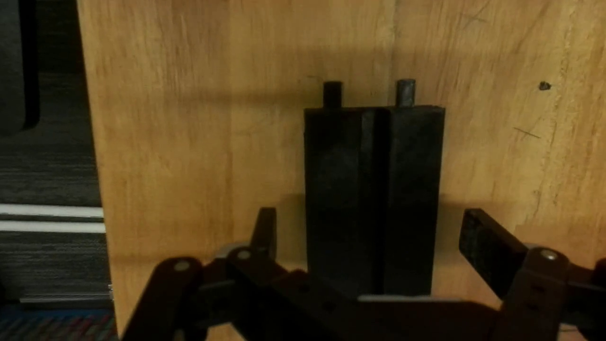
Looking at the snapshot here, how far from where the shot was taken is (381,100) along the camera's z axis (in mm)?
170

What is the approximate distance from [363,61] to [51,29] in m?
1.006

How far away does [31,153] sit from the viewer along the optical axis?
947mm

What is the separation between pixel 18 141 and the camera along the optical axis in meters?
0.936

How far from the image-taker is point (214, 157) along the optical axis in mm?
174

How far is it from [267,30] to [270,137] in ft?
0.161

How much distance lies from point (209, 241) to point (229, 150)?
0.052 meters

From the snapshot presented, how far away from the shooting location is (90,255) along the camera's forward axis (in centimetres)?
103.0

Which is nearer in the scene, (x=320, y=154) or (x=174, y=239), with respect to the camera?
(x=320, y=154)

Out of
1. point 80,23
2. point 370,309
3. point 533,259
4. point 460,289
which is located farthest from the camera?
point 460,289

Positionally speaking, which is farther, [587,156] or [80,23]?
[587,156]

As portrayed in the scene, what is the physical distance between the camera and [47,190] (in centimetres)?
97.9

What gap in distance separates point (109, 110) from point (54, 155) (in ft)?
3.230

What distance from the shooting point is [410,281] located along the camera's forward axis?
6.91 inches

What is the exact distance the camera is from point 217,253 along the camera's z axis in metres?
0.187

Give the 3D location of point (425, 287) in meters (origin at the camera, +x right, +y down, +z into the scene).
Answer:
(0.061, 0.058, 0.177)

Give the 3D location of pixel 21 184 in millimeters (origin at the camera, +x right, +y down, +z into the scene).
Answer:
(-789, 34, 969)

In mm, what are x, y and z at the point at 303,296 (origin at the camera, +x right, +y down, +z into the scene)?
(0, 31, 87)

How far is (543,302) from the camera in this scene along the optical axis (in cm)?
8.7

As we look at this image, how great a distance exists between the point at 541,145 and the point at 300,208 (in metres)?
0.129

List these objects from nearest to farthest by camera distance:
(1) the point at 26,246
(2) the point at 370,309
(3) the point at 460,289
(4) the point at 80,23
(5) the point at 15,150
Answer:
(2) the point at 370,309 → (4) the point at 80,23 → (3) the point at 460,289 → (5) the point at 15,150 → (1) the point at 26,246

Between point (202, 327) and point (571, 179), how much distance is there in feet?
0.640

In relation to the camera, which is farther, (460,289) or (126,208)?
(460,289)
